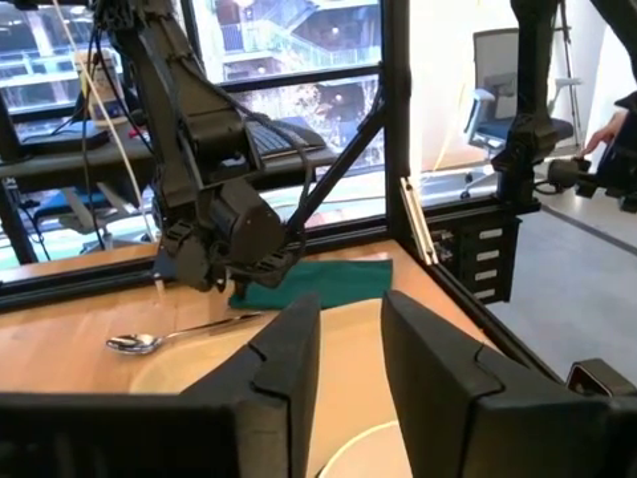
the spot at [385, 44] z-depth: 62.5 cm.
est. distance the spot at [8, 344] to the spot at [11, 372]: 7.0 cm.
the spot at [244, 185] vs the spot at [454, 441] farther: The spot at [244, 185].
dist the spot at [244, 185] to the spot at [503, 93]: 267.6 cm.
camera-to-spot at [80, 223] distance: 219.6 cm.
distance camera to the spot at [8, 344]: 57.4 cm.
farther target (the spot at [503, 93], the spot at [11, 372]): The spot at [503, 93].
